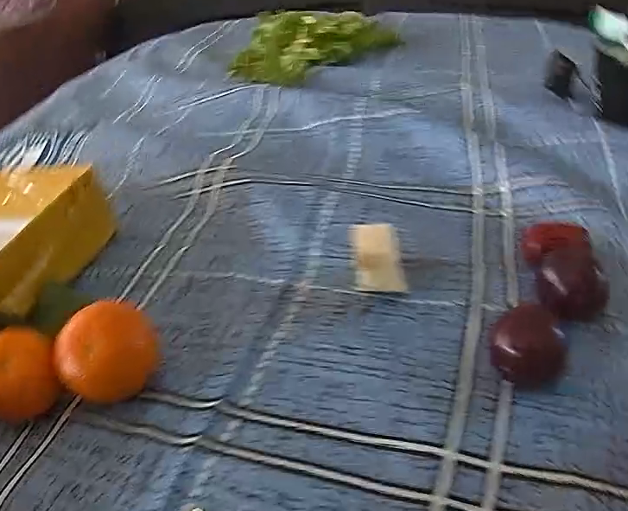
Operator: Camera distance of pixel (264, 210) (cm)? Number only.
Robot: 27.1
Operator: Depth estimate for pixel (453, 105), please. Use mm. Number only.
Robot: 349
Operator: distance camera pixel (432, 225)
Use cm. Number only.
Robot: 24.3
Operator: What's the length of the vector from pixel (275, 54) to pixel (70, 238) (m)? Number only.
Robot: 0.332
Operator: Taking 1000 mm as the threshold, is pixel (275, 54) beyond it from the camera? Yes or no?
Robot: no
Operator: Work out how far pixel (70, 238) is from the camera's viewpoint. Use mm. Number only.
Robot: 245
